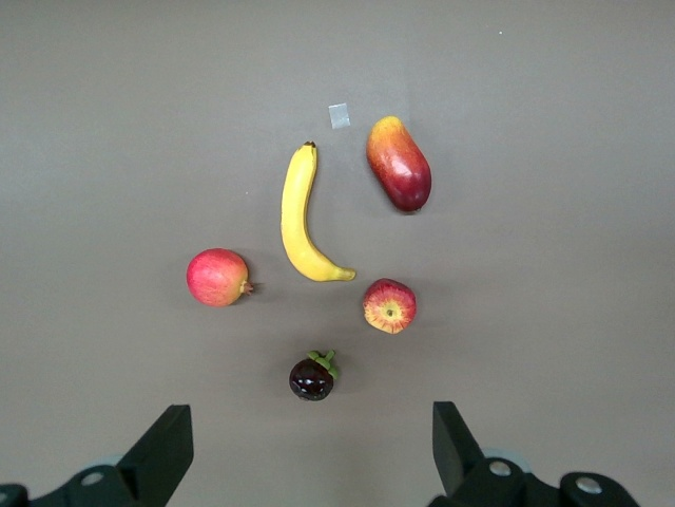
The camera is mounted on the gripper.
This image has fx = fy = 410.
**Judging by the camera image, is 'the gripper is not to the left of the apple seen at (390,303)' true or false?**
false

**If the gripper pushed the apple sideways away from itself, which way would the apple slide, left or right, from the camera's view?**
right

